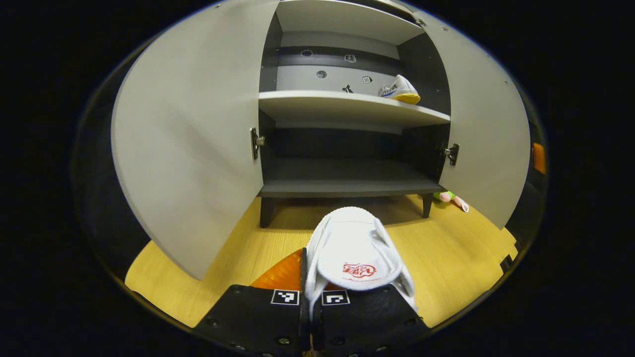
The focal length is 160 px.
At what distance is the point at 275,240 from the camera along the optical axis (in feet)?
1.002

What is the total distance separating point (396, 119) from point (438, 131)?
12.3 cm

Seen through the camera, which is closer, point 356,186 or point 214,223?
point 214,223

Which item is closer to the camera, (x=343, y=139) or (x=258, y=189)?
(x=258, y=189)

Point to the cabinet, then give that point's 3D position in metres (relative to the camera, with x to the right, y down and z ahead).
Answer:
(347, 184), at (0.063, 0.011, 0.313)

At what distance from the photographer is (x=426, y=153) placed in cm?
36.5

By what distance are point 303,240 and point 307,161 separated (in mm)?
249

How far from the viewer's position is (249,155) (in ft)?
0.742

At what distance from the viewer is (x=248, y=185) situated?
0.227 m

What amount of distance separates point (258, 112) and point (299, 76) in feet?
1.068

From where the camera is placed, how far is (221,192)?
150 millimetres

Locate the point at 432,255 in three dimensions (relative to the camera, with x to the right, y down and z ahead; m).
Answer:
(0.245, 0.180, 0.231)

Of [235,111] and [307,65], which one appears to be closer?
[235,111]

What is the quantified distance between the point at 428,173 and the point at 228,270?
0.542 metres

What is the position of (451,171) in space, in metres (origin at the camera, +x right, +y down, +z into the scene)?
(0.316, -0.023, 0.268)

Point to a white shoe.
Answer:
[355,252]

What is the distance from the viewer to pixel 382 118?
0.350 m

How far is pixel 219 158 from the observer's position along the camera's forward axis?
0.145 m

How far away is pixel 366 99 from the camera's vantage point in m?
0.223
